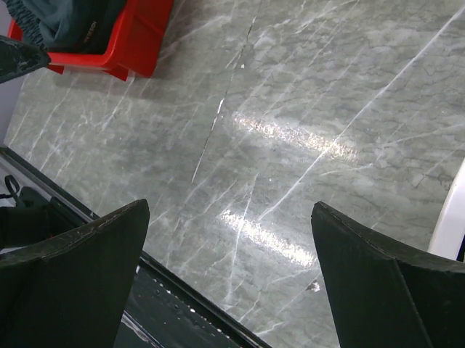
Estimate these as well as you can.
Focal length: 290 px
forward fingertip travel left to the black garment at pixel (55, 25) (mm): 264
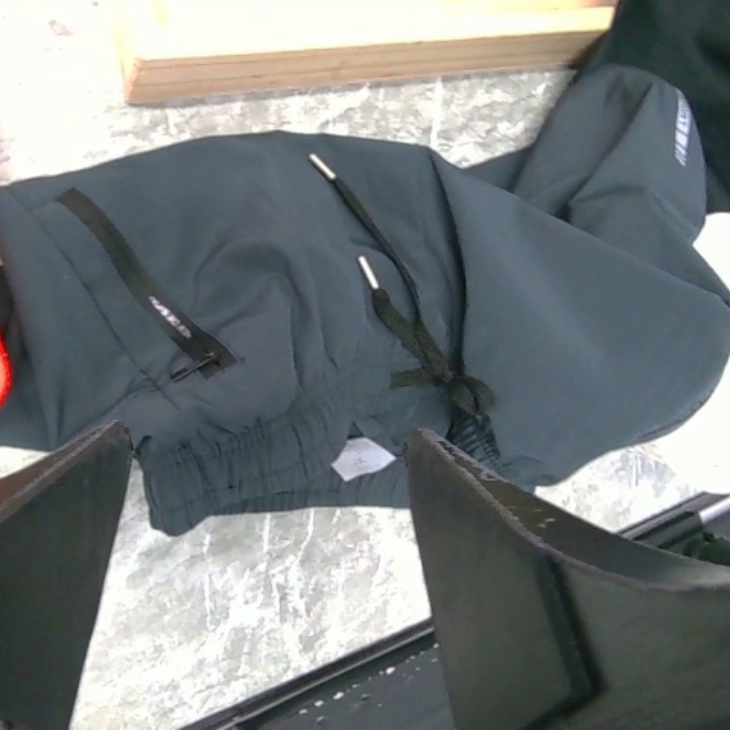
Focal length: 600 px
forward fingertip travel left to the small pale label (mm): 95
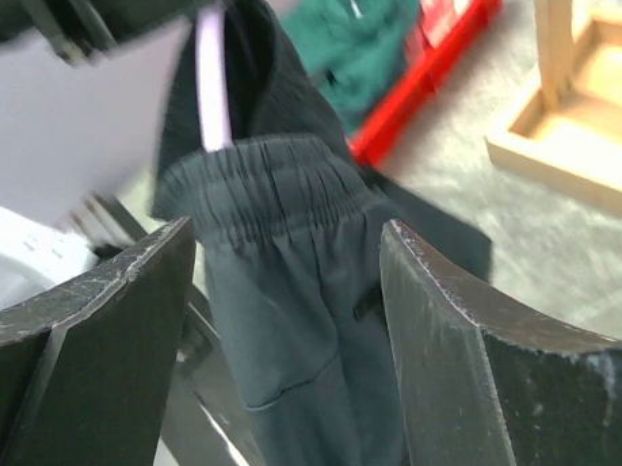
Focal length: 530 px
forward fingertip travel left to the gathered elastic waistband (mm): 39
